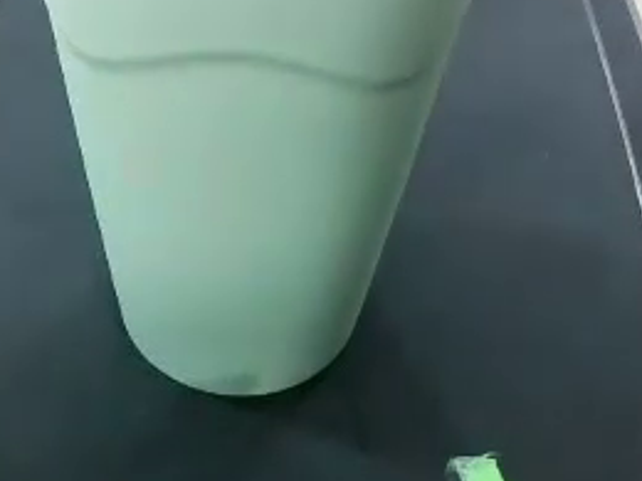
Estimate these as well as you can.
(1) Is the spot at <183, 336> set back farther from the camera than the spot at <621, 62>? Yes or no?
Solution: No.
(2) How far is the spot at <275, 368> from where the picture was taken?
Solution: 21.8 centimeters from the camera.
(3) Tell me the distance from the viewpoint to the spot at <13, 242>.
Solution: It's 24.9 centimeters away.
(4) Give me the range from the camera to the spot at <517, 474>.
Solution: That's 21.9 centimeters.
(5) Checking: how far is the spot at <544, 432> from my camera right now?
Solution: That's 22.7 centimeters.
